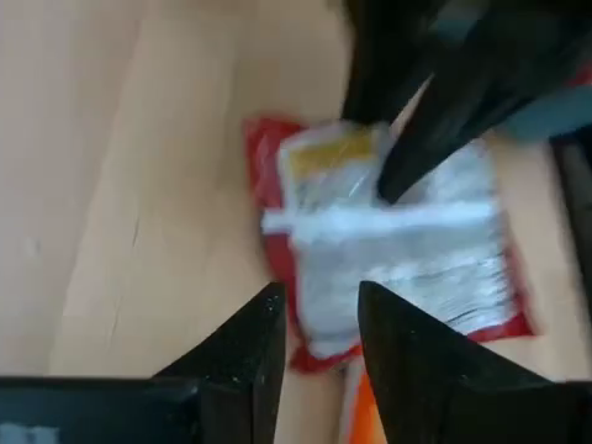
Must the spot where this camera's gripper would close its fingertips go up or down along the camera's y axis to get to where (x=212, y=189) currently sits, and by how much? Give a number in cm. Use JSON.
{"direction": "up", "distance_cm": 3.5}

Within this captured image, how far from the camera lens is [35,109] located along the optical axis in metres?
0.148

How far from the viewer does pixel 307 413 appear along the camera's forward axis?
6.37 inches

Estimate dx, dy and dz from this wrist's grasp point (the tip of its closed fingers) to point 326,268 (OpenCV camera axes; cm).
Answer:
(0.5, -0.2, 5.1)

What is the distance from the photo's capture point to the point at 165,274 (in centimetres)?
15.2

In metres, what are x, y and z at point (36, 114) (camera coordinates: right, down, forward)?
(-0.099, -0.041, 0.148)

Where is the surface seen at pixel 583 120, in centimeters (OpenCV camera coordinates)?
(19.8, -7.0, 27.9)

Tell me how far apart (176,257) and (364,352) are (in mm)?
89

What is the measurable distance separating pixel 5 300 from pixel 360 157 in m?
0.139

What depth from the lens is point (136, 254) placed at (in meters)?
0.149

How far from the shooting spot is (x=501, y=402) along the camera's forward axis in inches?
1.86

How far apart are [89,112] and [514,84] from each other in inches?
6.22

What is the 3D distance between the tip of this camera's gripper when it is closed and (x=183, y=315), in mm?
66

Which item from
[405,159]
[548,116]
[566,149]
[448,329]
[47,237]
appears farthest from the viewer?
[566,149]

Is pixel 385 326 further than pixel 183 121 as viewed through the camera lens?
No

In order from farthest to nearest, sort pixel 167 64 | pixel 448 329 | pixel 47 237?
1. pixel 167 64
2. pixel 47 237
3. pixel 448 329

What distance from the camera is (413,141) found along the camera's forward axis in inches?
6.22

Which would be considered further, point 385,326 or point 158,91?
point 158,91

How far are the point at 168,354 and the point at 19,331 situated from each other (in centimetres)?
4.8

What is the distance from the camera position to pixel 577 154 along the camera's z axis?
0.355 m

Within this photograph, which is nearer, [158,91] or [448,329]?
[448,329]

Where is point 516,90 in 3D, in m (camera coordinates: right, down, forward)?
(0.075, -0.045, 0.138)

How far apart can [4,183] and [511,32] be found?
17.2 cm

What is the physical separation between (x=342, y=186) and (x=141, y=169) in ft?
0.272

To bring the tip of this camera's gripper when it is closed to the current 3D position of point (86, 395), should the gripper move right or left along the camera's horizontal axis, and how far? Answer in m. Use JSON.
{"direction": "left", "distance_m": 0.025}

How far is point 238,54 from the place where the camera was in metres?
0.208

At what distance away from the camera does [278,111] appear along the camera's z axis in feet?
0.682
